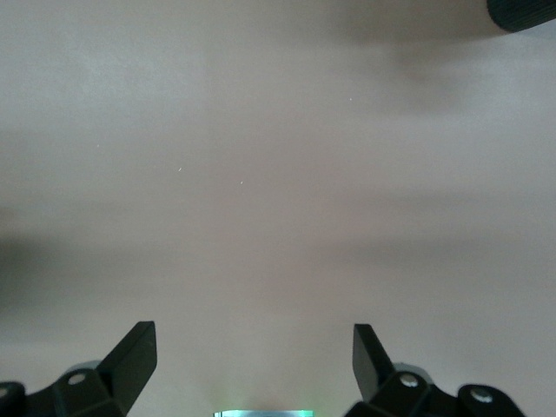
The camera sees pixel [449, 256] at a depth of 0.571 m.
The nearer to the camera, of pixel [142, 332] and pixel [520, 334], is pixel [142, 332].
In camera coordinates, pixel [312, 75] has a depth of 0.494 m.
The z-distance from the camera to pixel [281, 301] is 0.591 m.
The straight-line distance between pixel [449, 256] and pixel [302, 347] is 0.305 m.
